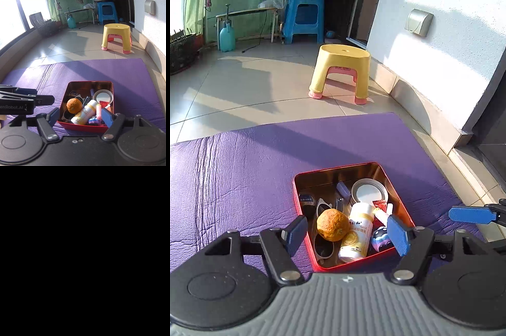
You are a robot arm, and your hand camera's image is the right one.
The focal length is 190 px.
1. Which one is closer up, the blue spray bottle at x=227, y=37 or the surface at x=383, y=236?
surface at x=383, y=236
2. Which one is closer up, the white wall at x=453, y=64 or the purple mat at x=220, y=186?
purple mat
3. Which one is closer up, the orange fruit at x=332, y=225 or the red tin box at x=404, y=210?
orange fruit
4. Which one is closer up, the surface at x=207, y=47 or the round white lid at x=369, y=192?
round white lid at x=369, y=192
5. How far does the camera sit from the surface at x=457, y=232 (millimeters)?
85
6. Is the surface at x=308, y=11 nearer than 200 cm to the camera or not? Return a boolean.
True
